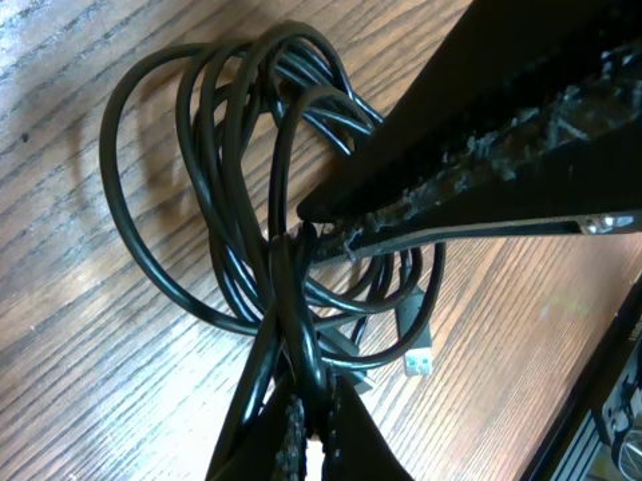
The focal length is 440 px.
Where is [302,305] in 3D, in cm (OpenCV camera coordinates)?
(-0.4, 1.3, 8.6)

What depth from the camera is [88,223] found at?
5.83 inches

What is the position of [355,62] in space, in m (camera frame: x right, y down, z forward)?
(0.016, -0.084, 0.203)

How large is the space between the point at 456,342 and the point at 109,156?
231mm

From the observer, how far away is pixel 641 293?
442mm

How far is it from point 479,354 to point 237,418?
0.857 feet

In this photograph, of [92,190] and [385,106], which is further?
[385,106]

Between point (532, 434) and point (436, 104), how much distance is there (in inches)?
14.79

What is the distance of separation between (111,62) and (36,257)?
6.9 centimetres

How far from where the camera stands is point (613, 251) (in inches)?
15.88

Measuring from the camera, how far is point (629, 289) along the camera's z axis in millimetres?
438

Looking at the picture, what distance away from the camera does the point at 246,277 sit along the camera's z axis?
0.467 ft

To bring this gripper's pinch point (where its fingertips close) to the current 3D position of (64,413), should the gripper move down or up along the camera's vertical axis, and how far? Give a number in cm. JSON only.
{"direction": "down", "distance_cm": 2.7}

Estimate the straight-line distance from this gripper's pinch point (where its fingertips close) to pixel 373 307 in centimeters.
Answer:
7.6

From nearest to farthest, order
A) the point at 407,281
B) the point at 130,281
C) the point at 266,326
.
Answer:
the point at 266,326, the point at 130,281, the point at 407,281

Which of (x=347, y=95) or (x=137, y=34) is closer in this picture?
(x=137, y=34)

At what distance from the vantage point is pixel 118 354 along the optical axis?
0.524ft

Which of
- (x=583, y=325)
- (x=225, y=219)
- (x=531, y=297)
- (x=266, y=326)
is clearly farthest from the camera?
(x=583, y=325)

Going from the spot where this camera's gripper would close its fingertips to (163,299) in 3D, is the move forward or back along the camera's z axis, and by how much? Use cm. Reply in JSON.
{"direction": "forward", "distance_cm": 7.2}

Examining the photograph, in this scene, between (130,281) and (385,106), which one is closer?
(130,281)

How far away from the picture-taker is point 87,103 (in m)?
0.143

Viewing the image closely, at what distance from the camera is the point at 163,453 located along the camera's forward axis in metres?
0.176

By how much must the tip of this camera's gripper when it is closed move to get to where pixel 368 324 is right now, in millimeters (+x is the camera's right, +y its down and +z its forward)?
(26, 10, 133)

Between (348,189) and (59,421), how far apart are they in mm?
135

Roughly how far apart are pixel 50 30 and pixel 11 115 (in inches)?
1.15

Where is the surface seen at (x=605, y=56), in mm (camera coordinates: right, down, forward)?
(42, -27, 64)

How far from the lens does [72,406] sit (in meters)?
0.153
